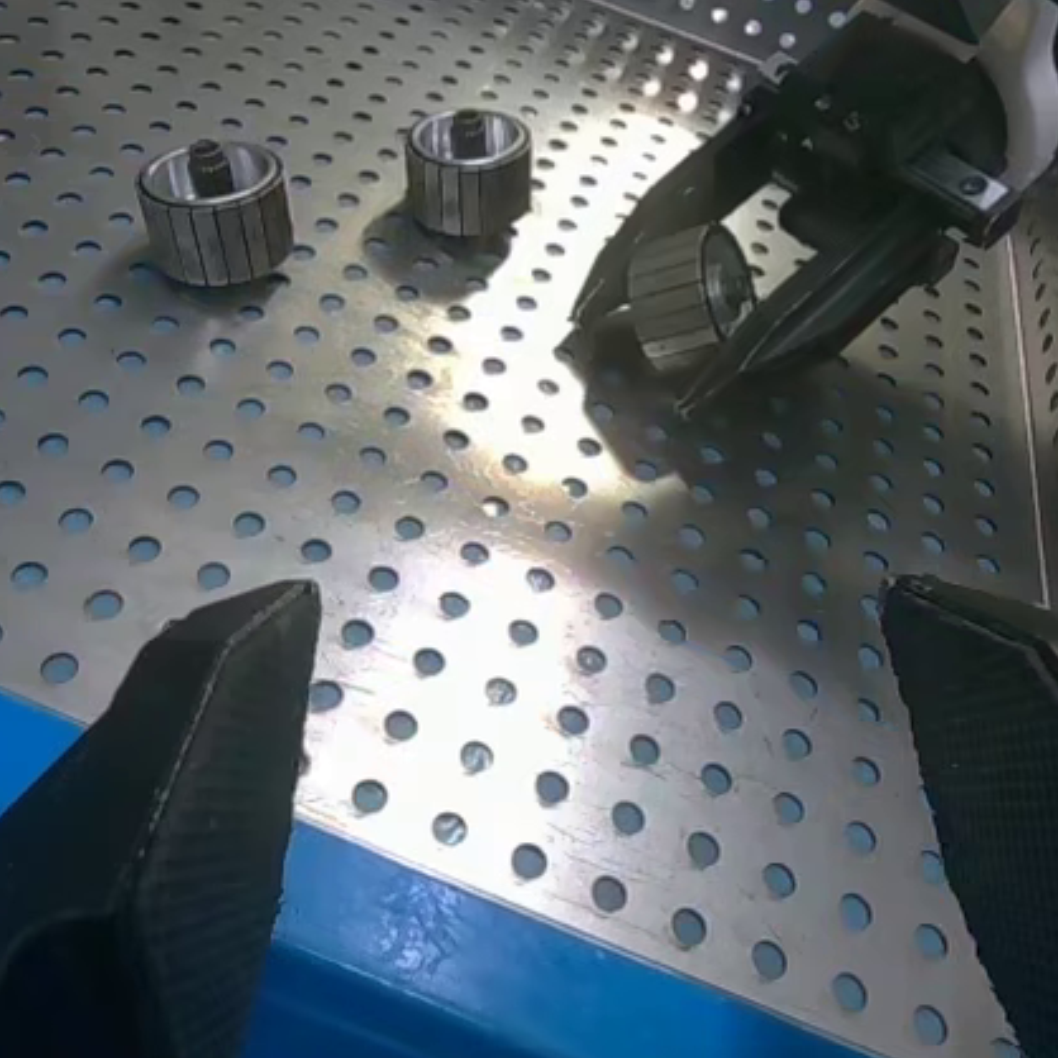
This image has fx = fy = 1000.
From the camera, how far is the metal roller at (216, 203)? The depth is 9.3 inches.
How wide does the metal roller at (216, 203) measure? 1.4 inches or so.
